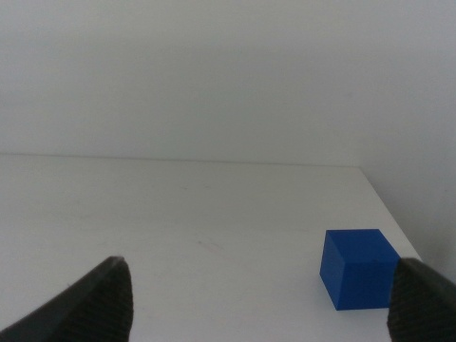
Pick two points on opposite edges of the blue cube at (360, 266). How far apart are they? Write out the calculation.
True size ~ 6.9 cm
Edge pixels: (360, 229), (360, 309)
Size in the image = 309 - 229 = 80 px
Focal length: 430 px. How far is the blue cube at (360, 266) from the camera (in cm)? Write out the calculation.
Depth = focal length * true size / size in the image = 430 * 6.9 / 80 = 37.1 cm
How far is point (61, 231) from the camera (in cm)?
46.7
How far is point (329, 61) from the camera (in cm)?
61.0
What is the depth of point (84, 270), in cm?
40.8
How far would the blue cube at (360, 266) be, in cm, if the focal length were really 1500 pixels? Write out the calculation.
Depth = focal length * true size / size in the image = 1500 * 6.9 / 80 = 129.4 cm
